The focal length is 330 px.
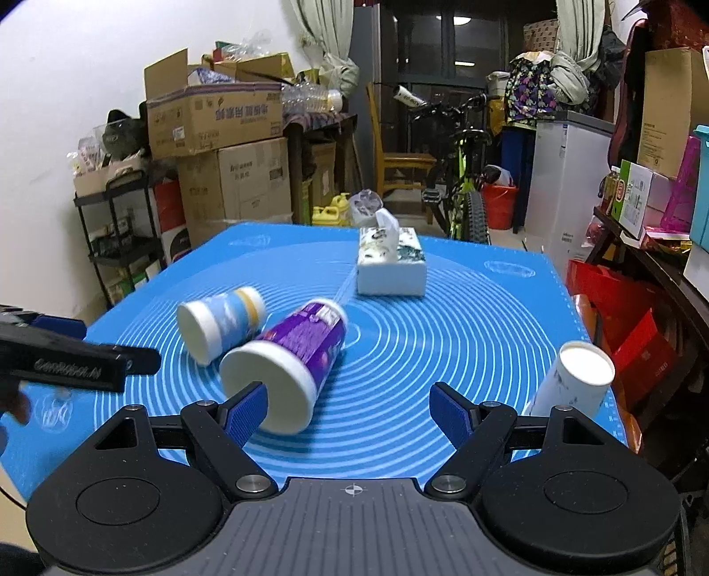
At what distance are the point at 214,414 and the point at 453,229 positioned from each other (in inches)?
40.89

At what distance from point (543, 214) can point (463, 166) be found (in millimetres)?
517

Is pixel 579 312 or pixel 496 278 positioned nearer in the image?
pixel 496 278

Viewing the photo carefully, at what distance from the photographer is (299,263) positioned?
52.3cm

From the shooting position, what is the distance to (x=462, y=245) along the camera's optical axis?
0.58m

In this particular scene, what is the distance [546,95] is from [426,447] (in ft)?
6.81

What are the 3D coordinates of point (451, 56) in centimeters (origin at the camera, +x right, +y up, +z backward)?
(90.5, 232.7, -226.2)

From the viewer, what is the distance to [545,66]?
1.27m

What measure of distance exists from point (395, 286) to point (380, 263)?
36 millimetres

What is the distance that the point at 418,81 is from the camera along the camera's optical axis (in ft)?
8.14

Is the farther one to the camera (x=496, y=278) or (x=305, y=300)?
(x=496, y=278)

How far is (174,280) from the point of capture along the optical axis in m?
0.49

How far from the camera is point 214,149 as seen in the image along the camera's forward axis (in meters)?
0.91

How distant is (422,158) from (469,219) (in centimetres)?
134.1

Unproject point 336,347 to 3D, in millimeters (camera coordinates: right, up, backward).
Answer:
(-14, -31, -295)

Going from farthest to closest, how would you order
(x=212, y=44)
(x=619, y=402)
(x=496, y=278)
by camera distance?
(x=212, y=44) > (x=619, y=402) > (x=496, y=278)

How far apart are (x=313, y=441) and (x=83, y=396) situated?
26.6 centimetres

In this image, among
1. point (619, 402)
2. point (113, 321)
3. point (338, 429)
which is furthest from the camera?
point (619, 402)

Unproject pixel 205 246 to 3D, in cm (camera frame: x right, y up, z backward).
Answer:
(-29.2, 13.1, -60.9)

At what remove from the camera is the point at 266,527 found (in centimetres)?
4.6

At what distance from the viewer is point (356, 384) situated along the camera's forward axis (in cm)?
30.1

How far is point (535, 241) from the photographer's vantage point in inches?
59.04

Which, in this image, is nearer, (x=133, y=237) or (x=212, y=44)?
(x=133, y=237)
